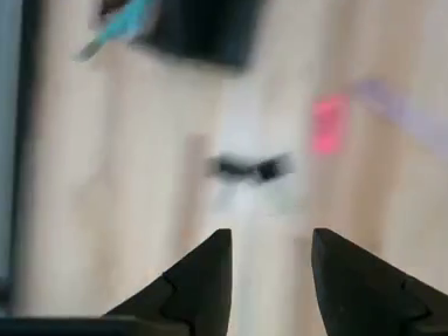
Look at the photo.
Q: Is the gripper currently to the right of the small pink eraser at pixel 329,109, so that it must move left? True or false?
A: false
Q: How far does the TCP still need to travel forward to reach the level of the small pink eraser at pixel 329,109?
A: about 0.261 m
